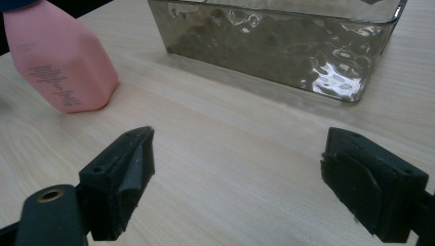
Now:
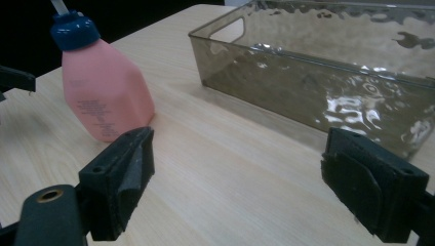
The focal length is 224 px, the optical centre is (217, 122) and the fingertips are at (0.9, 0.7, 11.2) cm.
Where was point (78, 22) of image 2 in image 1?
out of view
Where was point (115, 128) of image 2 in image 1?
[75, 96]
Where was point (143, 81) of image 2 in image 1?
[101, 47]
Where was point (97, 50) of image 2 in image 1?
[42, 11]
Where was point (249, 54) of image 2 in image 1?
[209, 13]
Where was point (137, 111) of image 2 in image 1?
[97, 77]
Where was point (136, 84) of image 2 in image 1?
[93, 49]
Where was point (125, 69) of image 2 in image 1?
[77, 31]
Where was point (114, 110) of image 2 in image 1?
[70, 75]
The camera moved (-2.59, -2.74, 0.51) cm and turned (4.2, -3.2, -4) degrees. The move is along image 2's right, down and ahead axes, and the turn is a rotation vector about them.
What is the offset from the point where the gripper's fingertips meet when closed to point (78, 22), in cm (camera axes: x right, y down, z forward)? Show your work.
In image 1: out of view, so can't triangulate
Depth by eye ≈ 19.6 cm
Right of the camera ≈ -12.3 cm
Down from the camera ≈ -8.9 cm
From the fingertips = (right, down, depth) - fingertips = (-12.3, -8.9, 19.6) - (0.9, 0.7, 11.2) = (-13.2, -9.6, 8.4) cm
Between the fingers? no
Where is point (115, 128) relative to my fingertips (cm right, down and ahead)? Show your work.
In image 1: (75, 96)
Lens distortion: small
Corrected for the turn = (75, 96) rotated by (-4.2, 3.2, 4) degrees = (94, 104)
Disparity in y = 104 - 128 = -24 px
Pixels from centre = 104 - 122 = -18 px
Depth = (focal length * move down - pixels from centre * move ahead) / disparity = (224 * (-2.74) - (-18) * 0.51) / (-24) = (-613.76 - (-9.18)) / (-24) = -604.58 / (-24) = 25.2 cm
Right of the camera = (x - centre x) * depth / focal length = (115 - 217) * 25.2 / 224 = -11.5 cm
Down from the camera = (y - centre y) * depth / focal length = (128 - 122) * 25.2 / 224 = 0.7 cm
From the fingertips = (right, down, depth) - fingertips = (-11.5, 0.7, 25.2) - (0.9, 0.7, 11.2) = (-12.4, 0.0, 14.0) cm
Between the fingers? no
